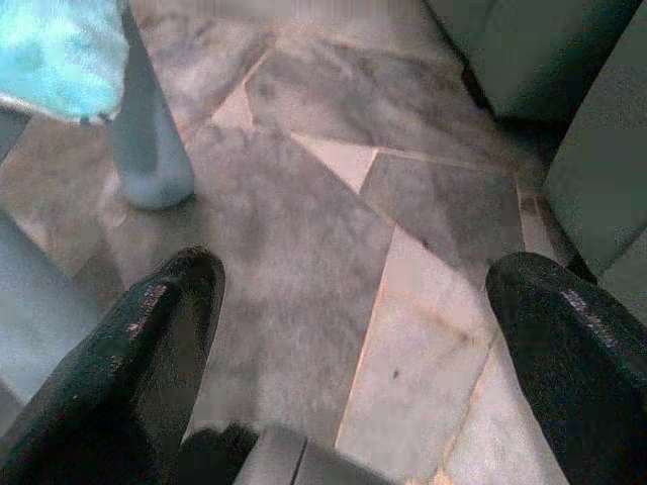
Of the floor near column 302, row 263 and point column 568, row 426, the one in front from the camera's view is point column 568, row 426.
Looking at point column 204, row 63 and point column 386, row 15, the camera sits closer to point column 204, row 63.
The picture puts point column 400, row 311 at a depth of 52 centimeters.
The direct distance between point column 285, row 421 and the floor near column 302, row 263 works out to 20 centimeters.
In camera coordinates, point column 159, row 237 has a depth of 54 centimeters.
The estimated depth of point column 441, row 125 from the camera is 76 centimeters.
